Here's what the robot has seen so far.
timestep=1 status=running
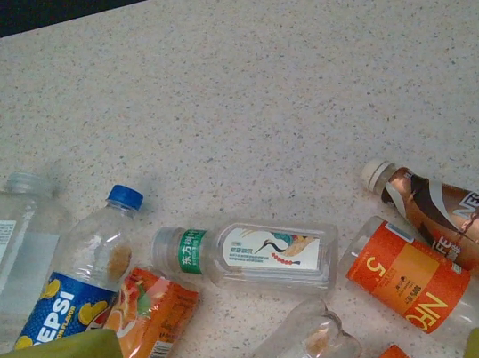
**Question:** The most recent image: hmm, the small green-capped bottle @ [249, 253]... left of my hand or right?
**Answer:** left

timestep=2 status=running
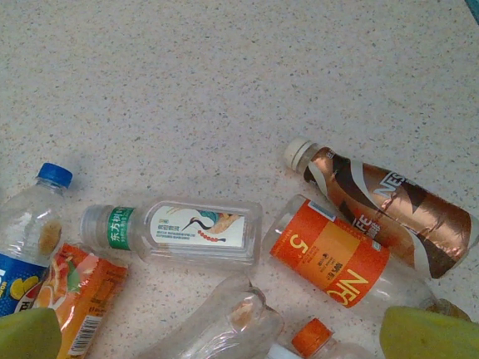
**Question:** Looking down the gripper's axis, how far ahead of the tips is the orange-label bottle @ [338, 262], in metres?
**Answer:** 0.130

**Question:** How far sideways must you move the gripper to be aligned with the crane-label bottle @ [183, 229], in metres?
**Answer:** left by 0.026

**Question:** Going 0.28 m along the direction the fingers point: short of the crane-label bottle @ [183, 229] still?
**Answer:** no

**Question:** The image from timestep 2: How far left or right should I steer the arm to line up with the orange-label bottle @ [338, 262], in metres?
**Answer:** right by 0.091

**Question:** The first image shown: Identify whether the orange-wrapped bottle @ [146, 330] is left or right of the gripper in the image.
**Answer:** left

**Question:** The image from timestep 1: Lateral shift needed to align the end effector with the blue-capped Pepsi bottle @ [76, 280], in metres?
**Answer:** left by 0.180

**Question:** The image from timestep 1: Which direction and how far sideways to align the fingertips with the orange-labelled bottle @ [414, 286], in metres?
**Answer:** right by 0.091

